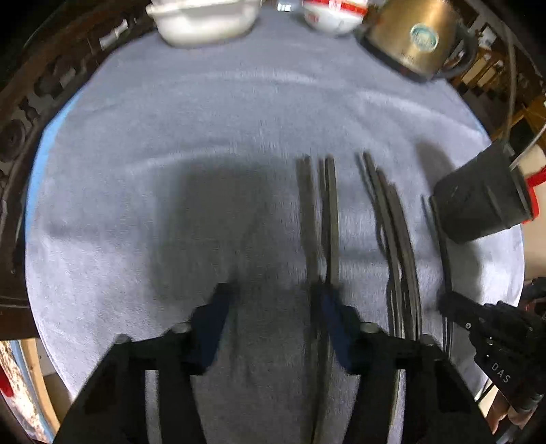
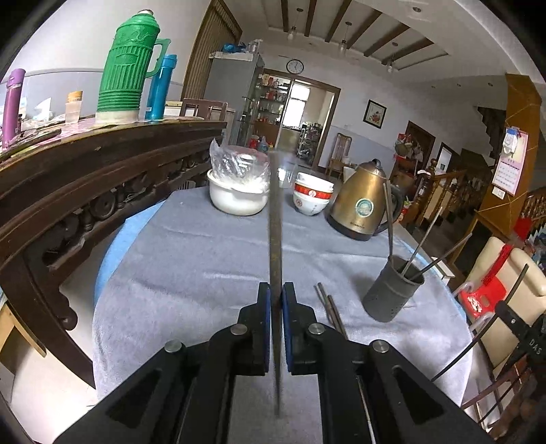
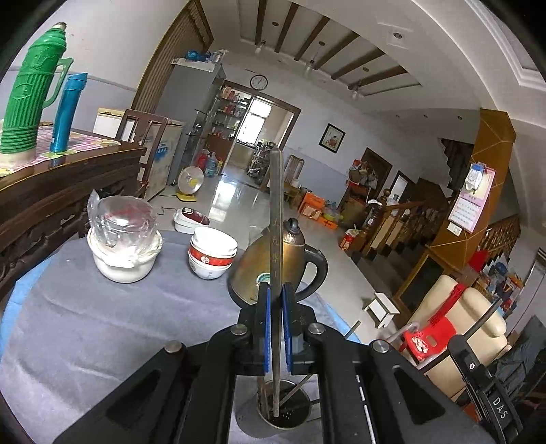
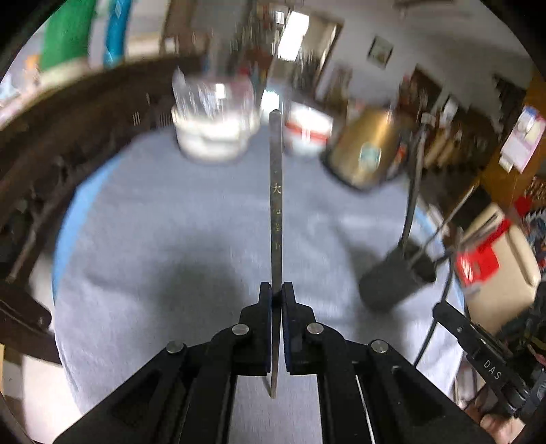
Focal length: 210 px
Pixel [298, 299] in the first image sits 120 millimetres from the camera.
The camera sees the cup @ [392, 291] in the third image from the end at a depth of 288 millimetres.
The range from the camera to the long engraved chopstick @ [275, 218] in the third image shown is 101 millimetres.
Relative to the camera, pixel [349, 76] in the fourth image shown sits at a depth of 3139 millimetres.
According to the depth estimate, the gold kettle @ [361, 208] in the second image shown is 532 millimetres from the camera.
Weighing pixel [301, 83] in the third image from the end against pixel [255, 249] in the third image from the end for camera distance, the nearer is pixel [255, 249] in the third image from the end.
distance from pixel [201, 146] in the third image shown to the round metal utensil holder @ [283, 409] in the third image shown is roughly 3912 millimetres
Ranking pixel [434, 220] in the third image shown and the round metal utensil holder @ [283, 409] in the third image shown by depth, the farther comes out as pixel [434, 220] in the third image shown.
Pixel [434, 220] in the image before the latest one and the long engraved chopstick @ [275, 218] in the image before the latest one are 4014 millimetres apart.
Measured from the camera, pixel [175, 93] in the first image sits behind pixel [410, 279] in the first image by 25 millimetres.
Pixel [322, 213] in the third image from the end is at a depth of 670 millimetres.
